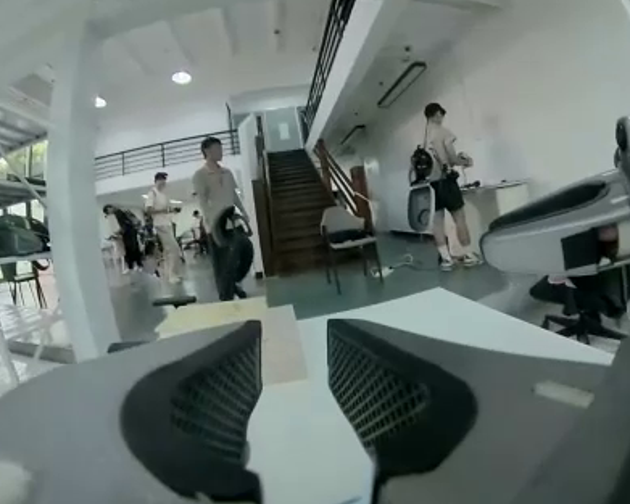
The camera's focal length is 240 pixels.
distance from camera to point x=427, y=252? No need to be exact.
roughly 313 centimeters

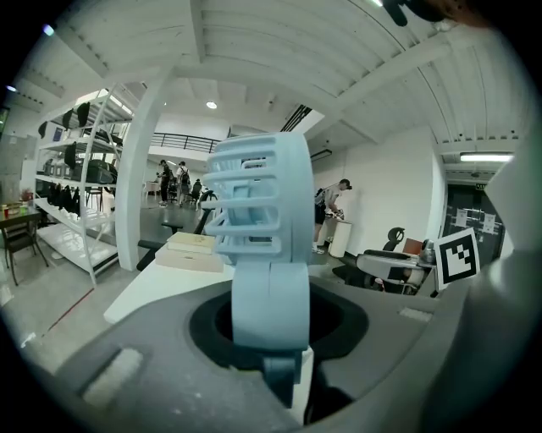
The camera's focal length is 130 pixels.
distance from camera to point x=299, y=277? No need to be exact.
roughly 7 centimeters

